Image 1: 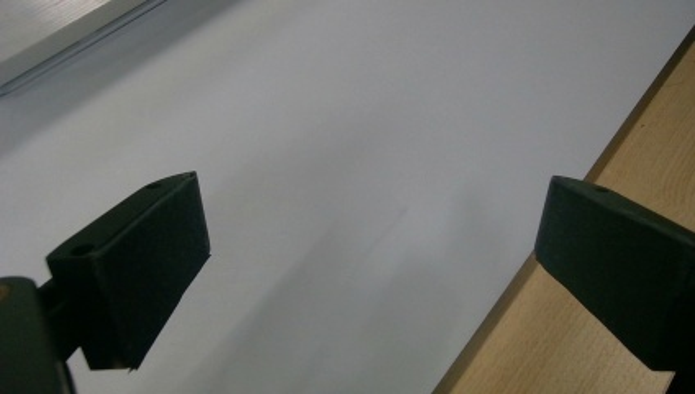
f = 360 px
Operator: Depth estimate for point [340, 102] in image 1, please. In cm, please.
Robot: 17.1 cm
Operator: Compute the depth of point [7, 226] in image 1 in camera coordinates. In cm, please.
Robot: 15.1 cm
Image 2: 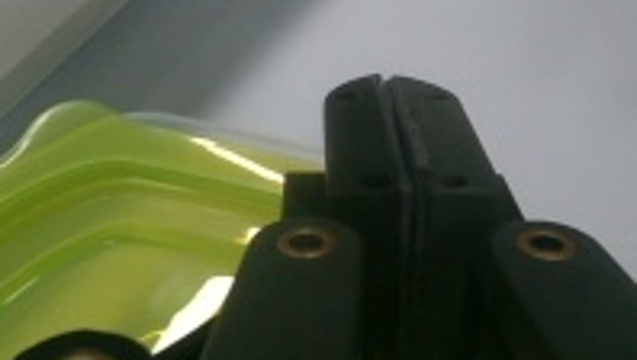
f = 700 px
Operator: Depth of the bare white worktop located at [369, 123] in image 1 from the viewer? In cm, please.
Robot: 16.3 cm
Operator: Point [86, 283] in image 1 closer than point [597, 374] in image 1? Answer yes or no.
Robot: yes
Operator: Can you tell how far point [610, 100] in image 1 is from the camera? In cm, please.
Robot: 16.0 cm
